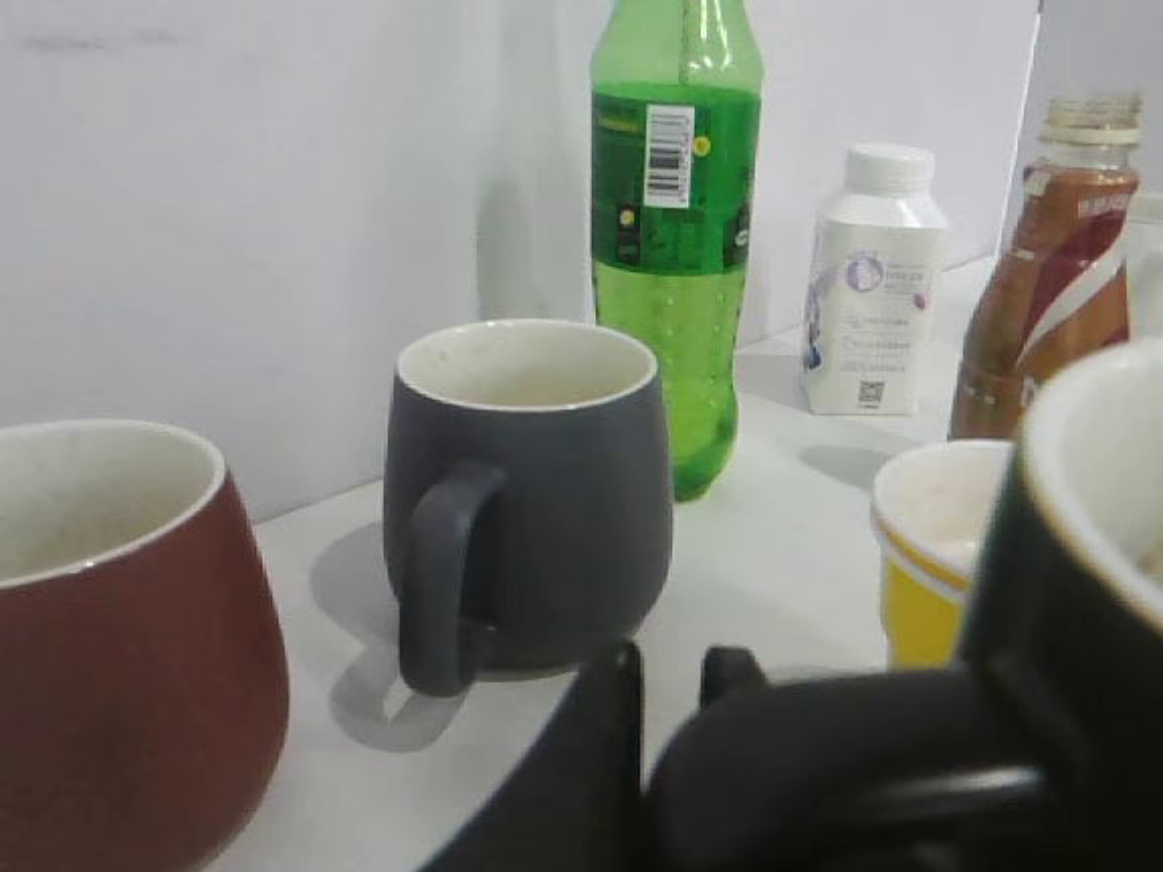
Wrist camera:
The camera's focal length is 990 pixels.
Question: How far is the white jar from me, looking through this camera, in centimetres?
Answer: 44.5 cm

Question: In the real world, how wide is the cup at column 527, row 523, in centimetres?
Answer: 8.5 cm

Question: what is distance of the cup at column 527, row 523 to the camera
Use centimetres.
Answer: 26.8 cm

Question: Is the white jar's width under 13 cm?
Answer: yes

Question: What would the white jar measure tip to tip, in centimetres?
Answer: 12.2 cm

